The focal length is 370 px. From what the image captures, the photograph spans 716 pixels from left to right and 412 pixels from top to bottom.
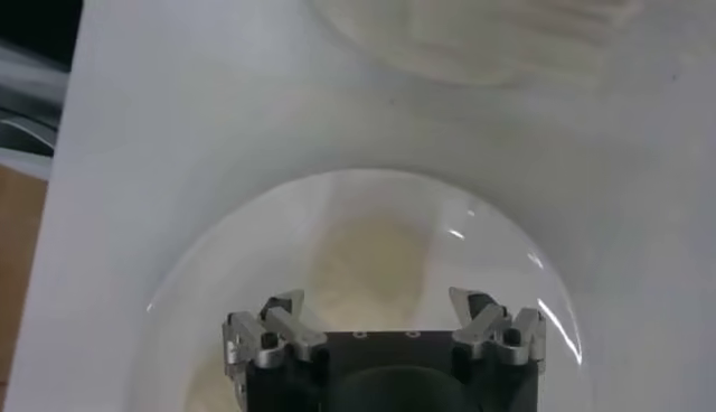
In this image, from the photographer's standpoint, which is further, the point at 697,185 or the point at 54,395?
the point at 697,185

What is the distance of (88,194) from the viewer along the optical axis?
0.817ft

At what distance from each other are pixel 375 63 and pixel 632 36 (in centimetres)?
20.5

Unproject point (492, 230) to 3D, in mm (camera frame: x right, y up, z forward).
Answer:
(95, -12, 265)

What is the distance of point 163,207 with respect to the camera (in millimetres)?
254

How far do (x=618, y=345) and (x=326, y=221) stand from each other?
0.818ft

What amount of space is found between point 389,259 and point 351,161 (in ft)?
0.24

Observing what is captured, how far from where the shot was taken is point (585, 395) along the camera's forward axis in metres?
0.28

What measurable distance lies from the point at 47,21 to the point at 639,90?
2.789 feet

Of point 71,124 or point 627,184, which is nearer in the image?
point 71,124

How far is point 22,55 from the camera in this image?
2.207ft

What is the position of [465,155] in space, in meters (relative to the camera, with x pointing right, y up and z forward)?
(0.078, 0.043, 0.273)

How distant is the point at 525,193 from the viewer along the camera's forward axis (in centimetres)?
27.7

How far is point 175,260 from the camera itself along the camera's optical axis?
25.4 centimetres

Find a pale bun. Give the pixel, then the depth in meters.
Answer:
(374,261), 0.260 meters

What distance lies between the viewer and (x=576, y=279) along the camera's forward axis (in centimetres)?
28.2

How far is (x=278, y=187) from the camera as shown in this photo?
0.25 metres
